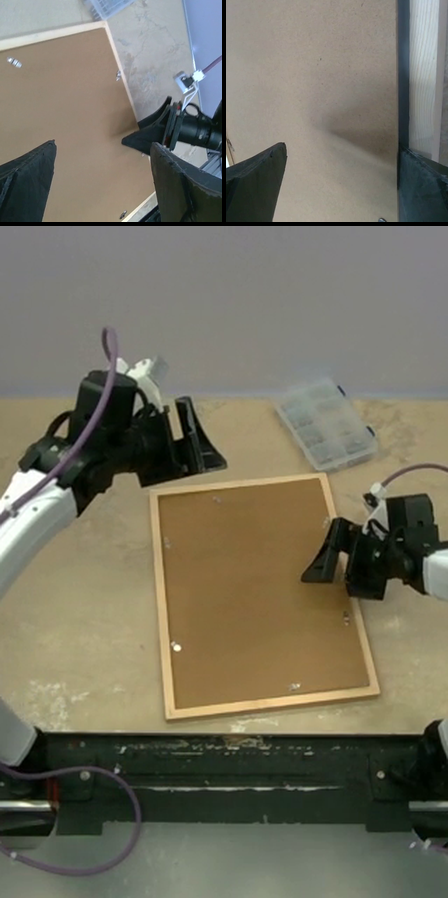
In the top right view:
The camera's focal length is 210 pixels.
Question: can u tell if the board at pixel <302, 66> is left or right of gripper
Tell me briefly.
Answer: Measured against the claw, the board at pixel <302, 66> lies left.

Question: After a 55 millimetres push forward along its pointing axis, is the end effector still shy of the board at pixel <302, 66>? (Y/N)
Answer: Y

